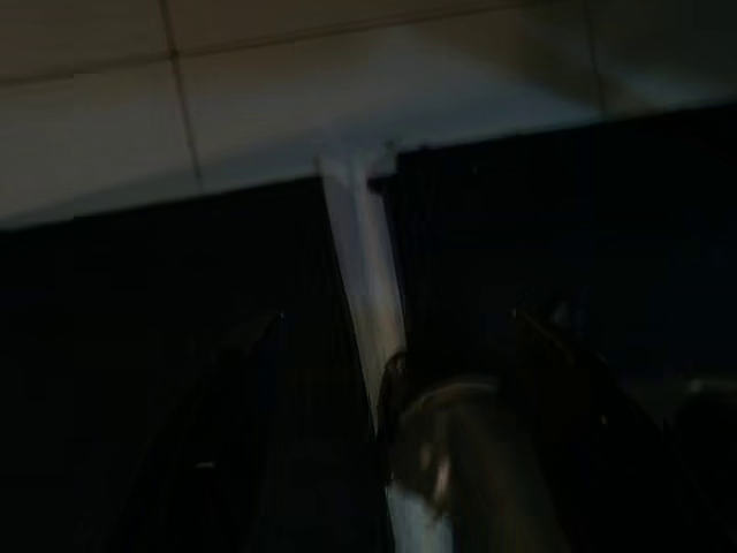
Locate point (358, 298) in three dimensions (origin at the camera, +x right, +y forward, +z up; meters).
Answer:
(-0.015, 0.502, -0.025)

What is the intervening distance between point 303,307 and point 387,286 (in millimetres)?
92

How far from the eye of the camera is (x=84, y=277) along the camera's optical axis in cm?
48.5

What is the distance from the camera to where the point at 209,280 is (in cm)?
49.3

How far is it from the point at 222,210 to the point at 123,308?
14.5cm

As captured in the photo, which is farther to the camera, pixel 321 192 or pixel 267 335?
pixel 321 192

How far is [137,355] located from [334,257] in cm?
23.0

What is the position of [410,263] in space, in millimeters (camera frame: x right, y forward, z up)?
(41, 506, 13)

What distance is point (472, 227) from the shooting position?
509 millimetres

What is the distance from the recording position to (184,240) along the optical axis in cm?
49.6

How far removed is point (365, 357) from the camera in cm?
49.9

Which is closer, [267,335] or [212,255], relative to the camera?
[267,335]

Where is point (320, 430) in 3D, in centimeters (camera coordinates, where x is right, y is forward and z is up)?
(-5.4, 49.2, -16.3)

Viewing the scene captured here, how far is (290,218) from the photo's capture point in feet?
1.643

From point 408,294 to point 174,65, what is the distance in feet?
1.189

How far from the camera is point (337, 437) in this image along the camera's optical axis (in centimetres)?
49.1

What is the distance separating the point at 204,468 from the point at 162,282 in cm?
46.9

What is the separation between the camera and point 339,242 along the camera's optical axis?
0.502m

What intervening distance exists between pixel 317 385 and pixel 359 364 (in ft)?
0.164

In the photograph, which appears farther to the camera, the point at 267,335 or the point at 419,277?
the point at 419,277

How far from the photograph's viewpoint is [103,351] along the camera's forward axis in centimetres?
48.3
